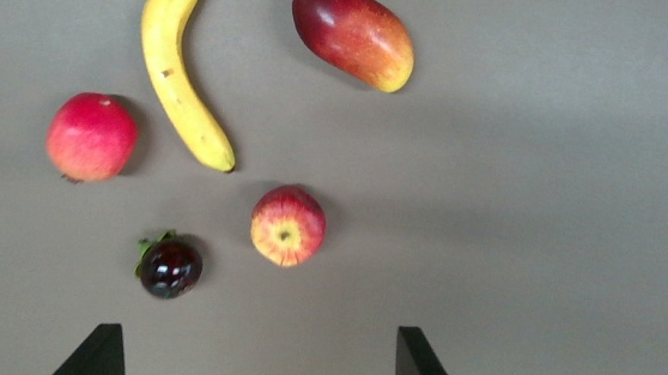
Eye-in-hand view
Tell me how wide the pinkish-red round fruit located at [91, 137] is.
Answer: approximately 3.1 in
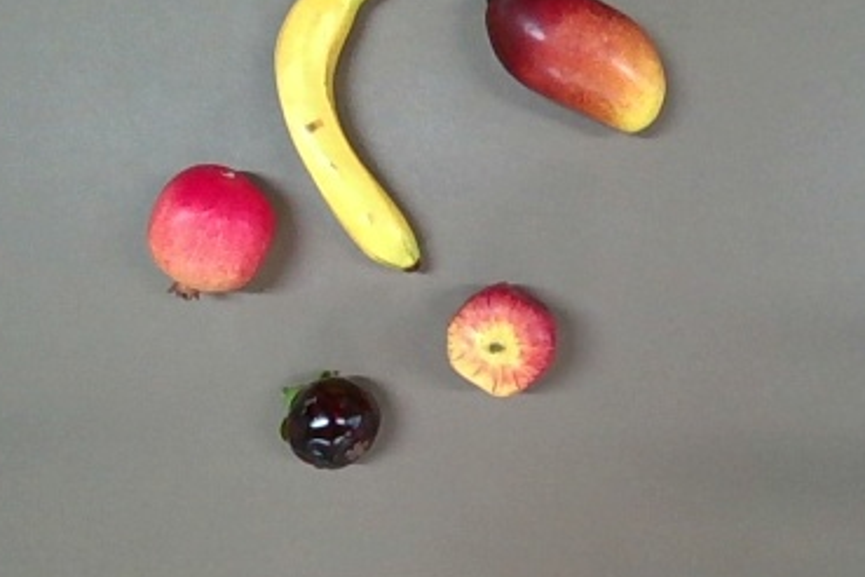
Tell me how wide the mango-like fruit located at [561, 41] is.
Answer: approximately 2.5 in
